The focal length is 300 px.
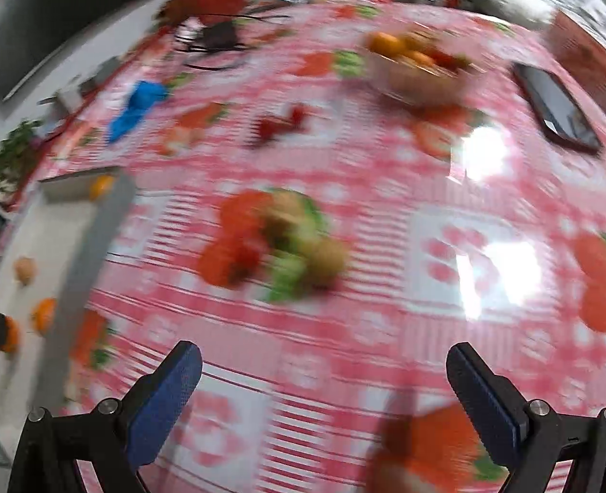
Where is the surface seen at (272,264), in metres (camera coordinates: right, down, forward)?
(-0.018, 0.011, 0.175)

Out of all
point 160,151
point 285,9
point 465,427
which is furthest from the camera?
point 285,9

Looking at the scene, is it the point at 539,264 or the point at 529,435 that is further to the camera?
the point at 539,264

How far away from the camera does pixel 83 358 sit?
168 mm

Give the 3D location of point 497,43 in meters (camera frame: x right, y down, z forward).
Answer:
(0.285, -0.314, 0.297)

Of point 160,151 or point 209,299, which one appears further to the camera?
point 160,151

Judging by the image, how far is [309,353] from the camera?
144 mm

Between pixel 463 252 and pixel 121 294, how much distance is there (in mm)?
233

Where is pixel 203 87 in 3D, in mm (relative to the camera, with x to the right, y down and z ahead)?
(-130, -205, 329)

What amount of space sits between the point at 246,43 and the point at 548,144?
44.2cm

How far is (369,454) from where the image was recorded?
112 mm

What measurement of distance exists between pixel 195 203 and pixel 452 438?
0.23m

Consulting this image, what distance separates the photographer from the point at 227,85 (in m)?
0.31

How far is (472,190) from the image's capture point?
17.5 cm

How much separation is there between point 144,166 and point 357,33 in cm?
33.5

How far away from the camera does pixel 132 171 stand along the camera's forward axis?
265 mm

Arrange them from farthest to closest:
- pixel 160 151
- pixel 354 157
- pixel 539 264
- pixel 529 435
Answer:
pixel 160 151, pixel 354 157, pixel 539 264, pixel 529 435

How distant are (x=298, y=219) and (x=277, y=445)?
0.397ft

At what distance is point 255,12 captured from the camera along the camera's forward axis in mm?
644

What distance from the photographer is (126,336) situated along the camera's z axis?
0.17 meters

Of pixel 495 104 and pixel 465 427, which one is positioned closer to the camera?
pixel 465 427

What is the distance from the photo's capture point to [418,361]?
13.0cm

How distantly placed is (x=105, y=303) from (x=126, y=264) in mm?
35
